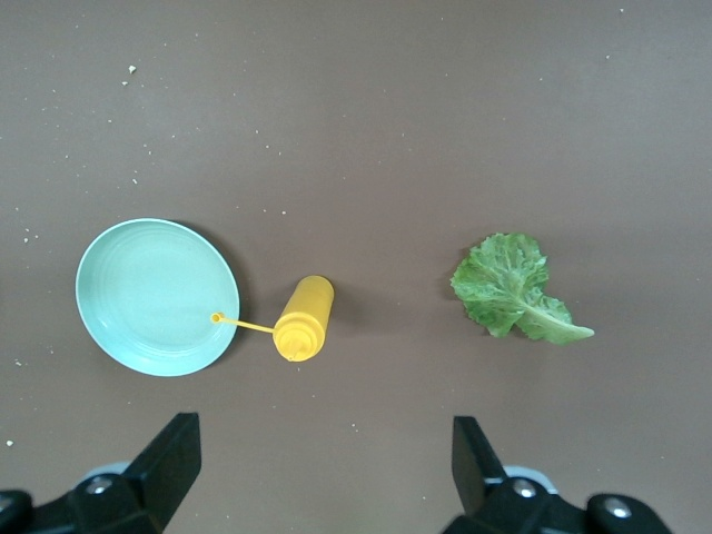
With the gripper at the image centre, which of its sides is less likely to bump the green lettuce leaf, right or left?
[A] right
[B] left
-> B
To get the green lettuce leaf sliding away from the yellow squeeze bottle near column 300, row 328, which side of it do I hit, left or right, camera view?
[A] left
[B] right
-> A
